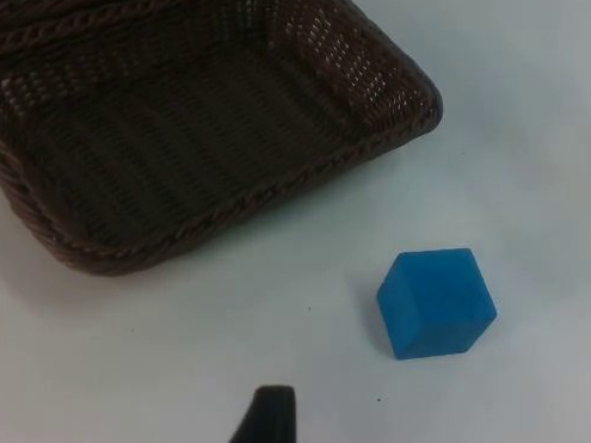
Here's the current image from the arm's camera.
What's the distance from my viewpoint to the blue cube at <436, 303> (mm)? -> 427
Order point <5, 184> and point <42, 158> by distance to the camera: which is closest? -> point <5, 184>
Compute the depth of point <85, 210> in camera coordinates. I need it in mm. -> 460
i need the depth for point <318, 264>
I need it in mm. -> 489
